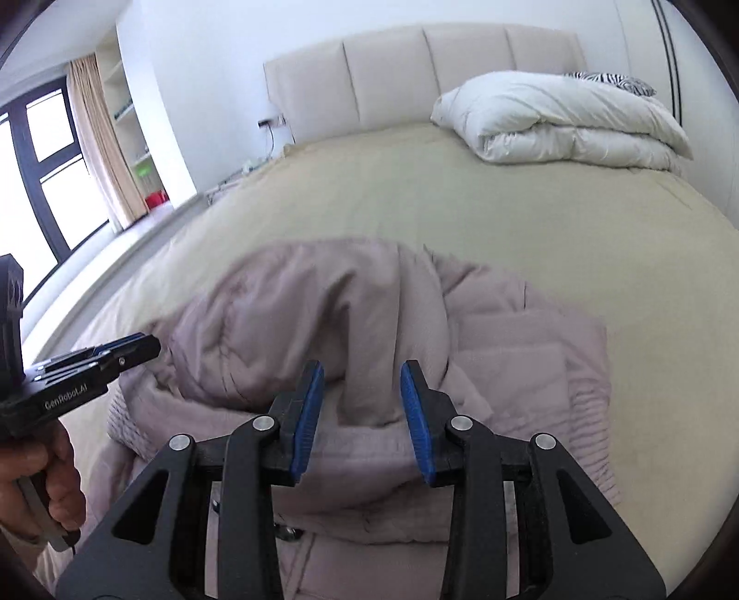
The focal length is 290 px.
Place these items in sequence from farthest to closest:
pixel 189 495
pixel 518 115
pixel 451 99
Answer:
1. pixel 451 99
2. pixel 518 115
3. pixel 189 495

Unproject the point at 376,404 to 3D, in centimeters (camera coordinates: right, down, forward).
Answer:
(0.6, 5.1, 14.0)

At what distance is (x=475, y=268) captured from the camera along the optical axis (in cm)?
25.8

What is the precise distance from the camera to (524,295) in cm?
22.4

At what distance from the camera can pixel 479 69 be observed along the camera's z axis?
3.149 feet

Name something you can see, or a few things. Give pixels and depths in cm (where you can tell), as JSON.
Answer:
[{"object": "window", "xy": [46, 162]}, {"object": "beige bed", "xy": [462, 208], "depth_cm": 44.8}, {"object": "folded white duvet", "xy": [564, 120], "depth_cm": 47.1}, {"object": "pale mauve padded jacket", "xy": [300, 300], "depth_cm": 14.7}]

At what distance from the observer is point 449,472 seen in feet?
0.198

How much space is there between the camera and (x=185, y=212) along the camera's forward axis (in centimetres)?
139.7

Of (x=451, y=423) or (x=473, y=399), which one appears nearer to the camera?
(x=451, y=423)

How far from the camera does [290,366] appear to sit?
145mm

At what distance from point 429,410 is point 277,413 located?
0.045 m

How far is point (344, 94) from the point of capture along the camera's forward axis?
1191mm

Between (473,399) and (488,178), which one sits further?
(488,178)

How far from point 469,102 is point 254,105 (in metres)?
1.408

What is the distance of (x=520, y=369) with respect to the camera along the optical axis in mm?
163

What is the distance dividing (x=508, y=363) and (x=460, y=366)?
0.035 meters

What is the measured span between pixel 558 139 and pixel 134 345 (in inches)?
33.56

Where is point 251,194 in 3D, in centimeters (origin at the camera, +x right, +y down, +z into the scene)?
(-35.9, -34.5, 83.1)
